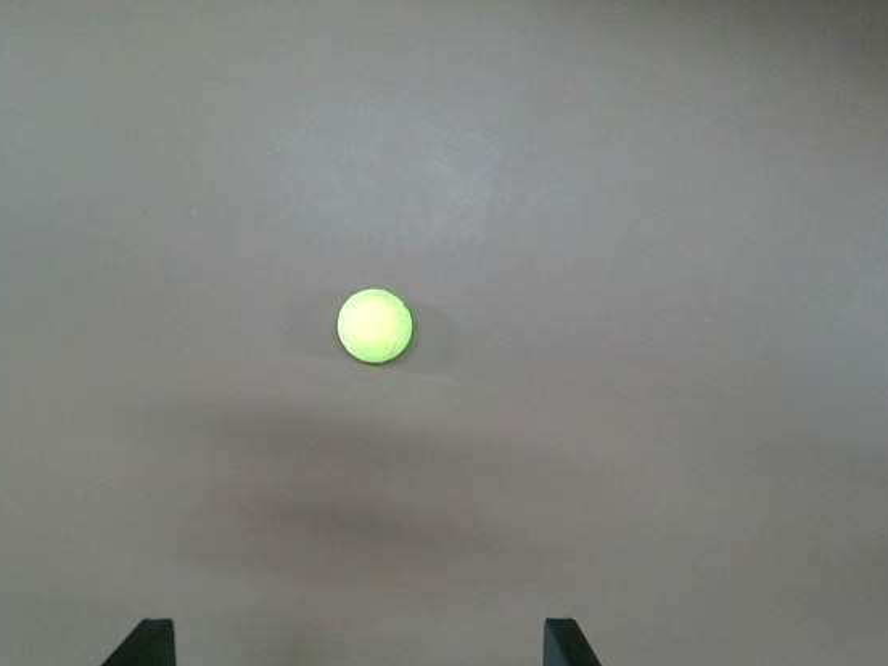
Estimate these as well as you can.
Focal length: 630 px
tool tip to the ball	40.1 centimetres
